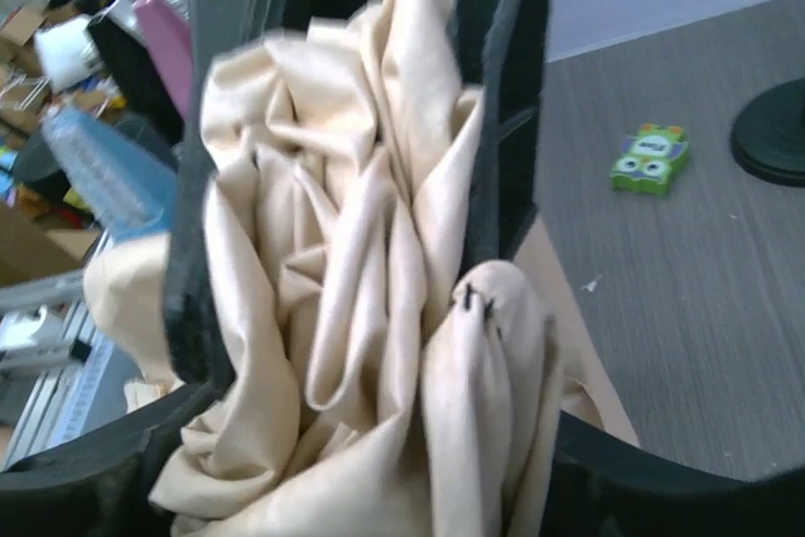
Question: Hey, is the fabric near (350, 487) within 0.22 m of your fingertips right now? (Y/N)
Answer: Y

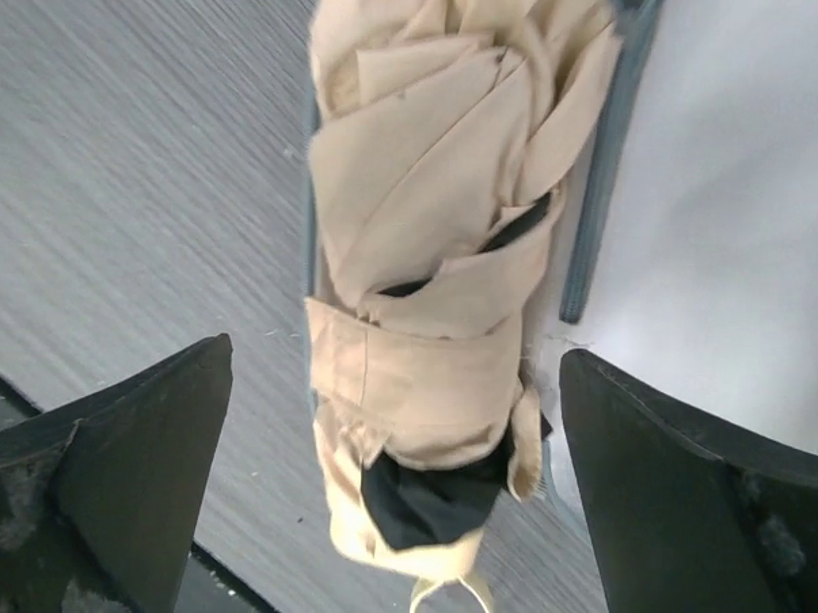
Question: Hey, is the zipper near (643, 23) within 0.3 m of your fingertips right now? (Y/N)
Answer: Y

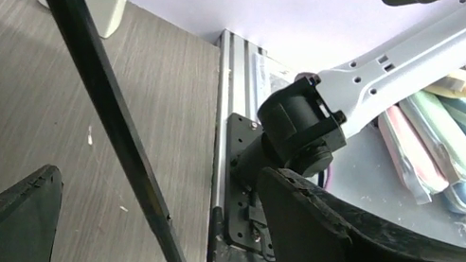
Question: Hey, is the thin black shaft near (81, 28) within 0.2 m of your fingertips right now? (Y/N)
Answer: Y

